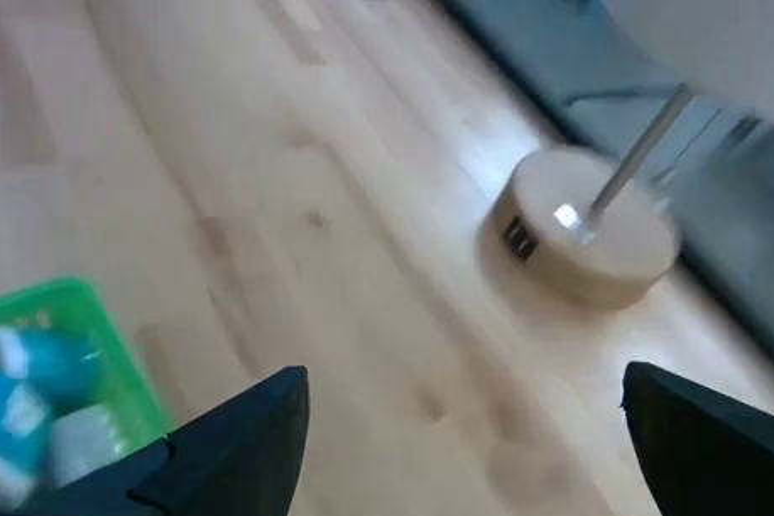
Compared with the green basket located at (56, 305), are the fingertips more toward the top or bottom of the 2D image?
The fingertips are nearer the bottom of the 2D image than the green basket located at (56, 305).
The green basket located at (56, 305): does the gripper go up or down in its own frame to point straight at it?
In the tool frame, the vertical direction toward the green basket located at (56, 305) is down.
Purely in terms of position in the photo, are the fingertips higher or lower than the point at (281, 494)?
The fingertips are higher in the photo.
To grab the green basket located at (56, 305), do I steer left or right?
Measured against the claw, the green basket lies left.
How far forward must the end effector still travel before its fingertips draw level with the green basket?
The fingertips would draw level with the green basket after a forward move of 11.4 cm.
